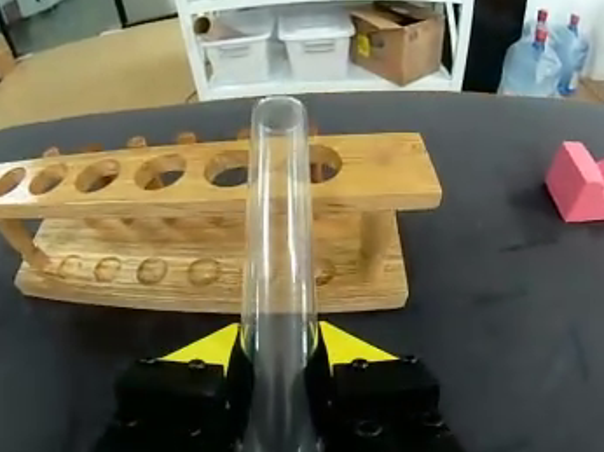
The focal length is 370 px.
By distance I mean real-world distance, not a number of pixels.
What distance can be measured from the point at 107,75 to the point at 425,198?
2.632m

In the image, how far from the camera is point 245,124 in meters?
0.298

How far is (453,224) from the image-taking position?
218 mm

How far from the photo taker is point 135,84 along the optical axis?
6.510 feet

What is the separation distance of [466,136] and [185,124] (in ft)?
0.787

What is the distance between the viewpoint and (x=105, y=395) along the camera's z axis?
15.7 cm

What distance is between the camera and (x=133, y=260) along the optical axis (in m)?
0.194

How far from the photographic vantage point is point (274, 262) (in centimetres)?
10.4

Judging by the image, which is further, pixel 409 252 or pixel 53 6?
pixel 53 6

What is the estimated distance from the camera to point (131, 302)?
18.6 centimetres

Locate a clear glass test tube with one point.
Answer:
(274, 295)

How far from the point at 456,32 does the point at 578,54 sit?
0.819m

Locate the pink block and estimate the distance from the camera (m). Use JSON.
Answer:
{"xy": [597, 180], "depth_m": 0.180}

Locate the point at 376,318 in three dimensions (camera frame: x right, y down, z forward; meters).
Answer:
(0.038, 0.048, 0.182)

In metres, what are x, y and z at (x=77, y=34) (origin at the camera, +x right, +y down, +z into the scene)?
(-2.191, -1.828, 2.750)

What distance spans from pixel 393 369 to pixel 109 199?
0.376 ft

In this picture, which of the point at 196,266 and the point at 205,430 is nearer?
the point at 205,430

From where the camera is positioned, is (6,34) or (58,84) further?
(6,34)

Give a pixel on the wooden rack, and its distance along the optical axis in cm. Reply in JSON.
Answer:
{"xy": [203, 184], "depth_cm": 12.9}

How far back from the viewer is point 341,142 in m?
0.138
